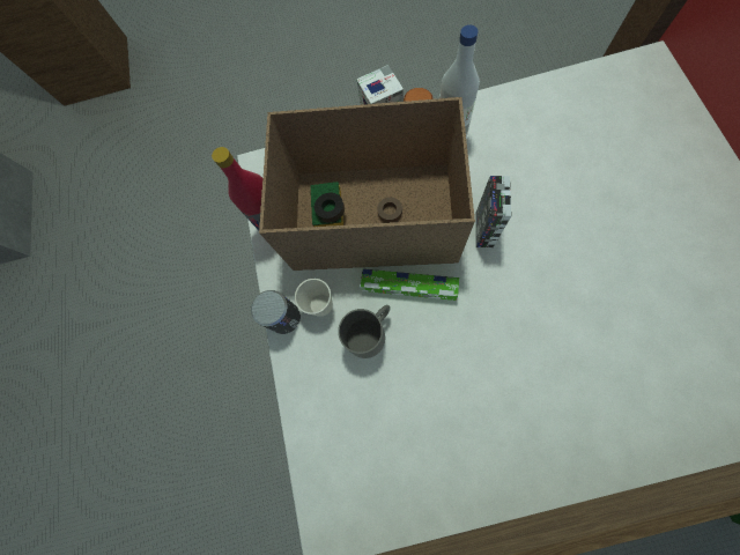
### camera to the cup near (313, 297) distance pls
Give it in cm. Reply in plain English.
Roughly 87.3 centimetres.

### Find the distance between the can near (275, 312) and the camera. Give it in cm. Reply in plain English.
Looks like 76.1 centimetres.

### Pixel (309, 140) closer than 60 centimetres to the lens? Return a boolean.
false

